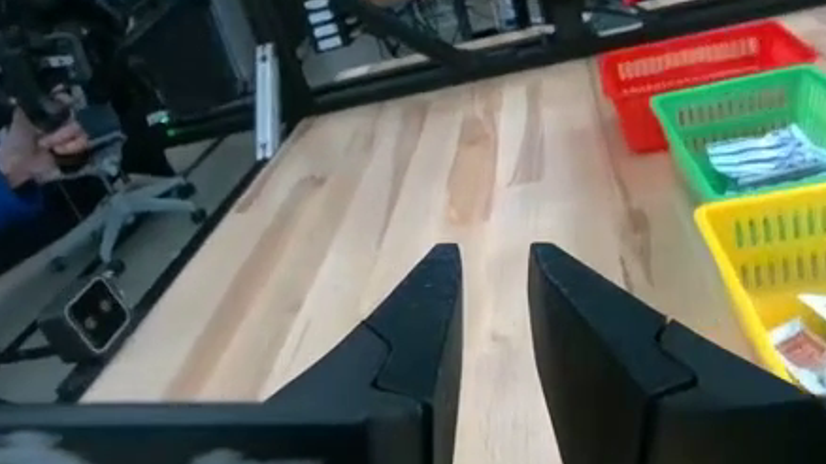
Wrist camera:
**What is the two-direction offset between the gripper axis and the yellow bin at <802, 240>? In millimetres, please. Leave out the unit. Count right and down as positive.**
[+169, +85]

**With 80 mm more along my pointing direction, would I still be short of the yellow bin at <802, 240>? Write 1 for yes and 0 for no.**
1

